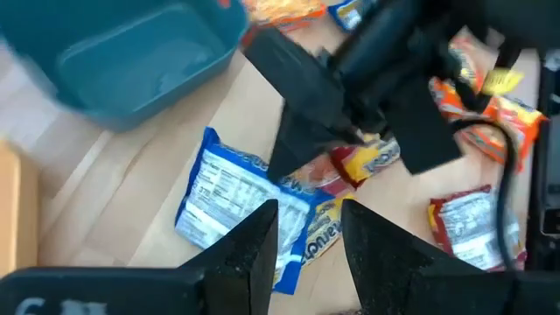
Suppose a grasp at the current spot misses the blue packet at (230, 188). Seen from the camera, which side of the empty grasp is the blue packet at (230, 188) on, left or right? Left.
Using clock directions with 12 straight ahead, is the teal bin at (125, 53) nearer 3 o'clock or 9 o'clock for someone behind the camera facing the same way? 9 o'clock.
